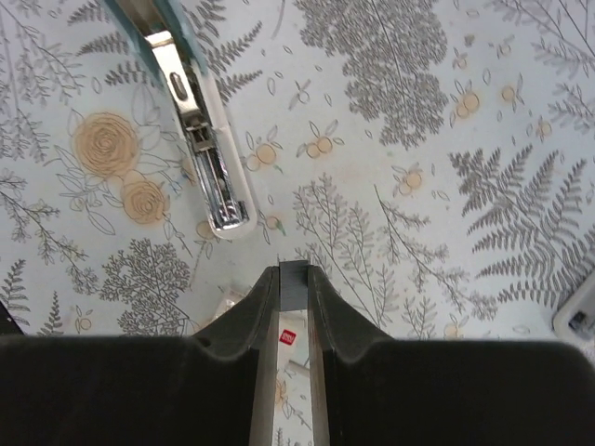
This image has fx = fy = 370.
depth reading for the spot at pixel (511,59) (meters): 0.22
depth reading for the spot at pixel (542,131) (meters): 0.23
depth reading for the spot at pixel (49,50) (meters): 0.21
depth reading for the spot at pixel (48,384) (meters): 0.03
depth reading for the spot at pixel (424,89) (meters): 0.22
